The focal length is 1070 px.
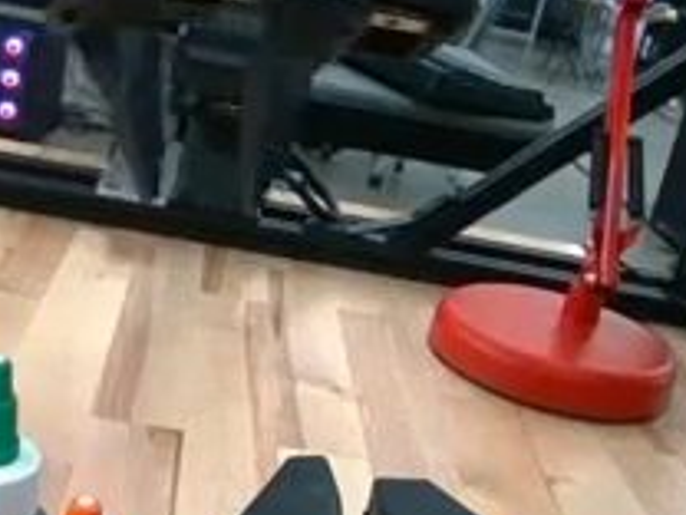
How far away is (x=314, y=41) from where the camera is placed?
0.348 metres

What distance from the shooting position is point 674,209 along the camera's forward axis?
0.822 meters

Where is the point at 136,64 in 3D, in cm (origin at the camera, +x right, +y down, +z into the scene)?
(-6.7, -6.2, 34.5)

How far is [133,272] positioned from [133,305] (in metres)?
0.047

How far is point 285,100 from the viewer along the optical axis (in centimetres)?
34.9

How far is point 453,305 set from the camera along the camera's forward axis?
64.7cm

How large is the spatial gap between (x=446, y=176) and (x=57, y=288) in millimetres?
363

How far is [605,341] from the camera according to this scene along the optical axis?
2.105 ft

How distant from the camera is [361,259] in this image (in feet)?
2.424

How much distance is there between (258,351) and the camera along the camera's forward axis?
0.590 metres

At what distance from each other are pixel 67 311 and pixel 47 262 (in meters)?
0.062

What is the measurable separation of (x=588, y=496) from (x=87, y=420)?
242mm

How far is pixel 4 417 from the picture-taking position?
0.256 m

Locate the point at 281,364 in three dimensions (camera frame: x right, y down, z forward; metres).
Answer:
(-0.034, 0.059, 0.584)

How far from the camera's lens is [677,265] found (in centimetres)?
79.8

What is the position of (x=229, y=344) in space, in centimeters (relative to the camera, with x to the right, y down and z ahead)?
(-6.4, 4.9, 59.1)
